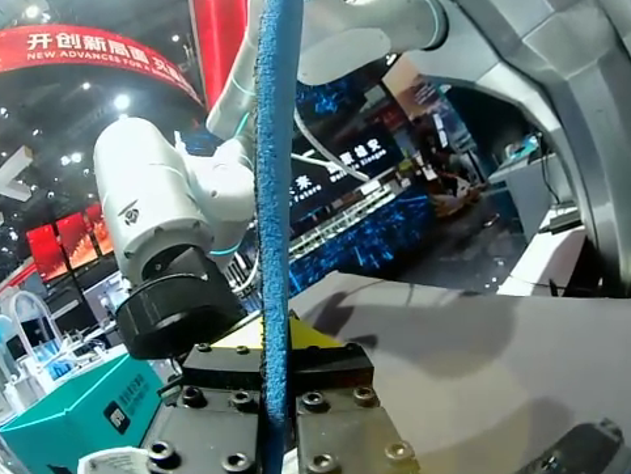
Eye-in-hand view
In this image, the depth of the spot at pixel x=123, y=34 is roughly 276.6 centimeters.
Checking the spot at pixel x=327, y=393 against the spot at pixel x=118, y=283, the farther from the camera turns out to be the spot at pixel x=118, y=283.
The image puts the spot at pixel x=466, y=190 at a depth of 318.0 centimeters.
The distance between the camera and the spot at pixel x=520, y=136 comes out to 82.5 centimeters.
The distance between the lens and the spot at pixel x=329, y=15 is 26.5 centimeters.
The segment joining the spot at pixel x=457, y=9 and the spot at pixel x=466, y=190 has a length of 337.5 centimeters.
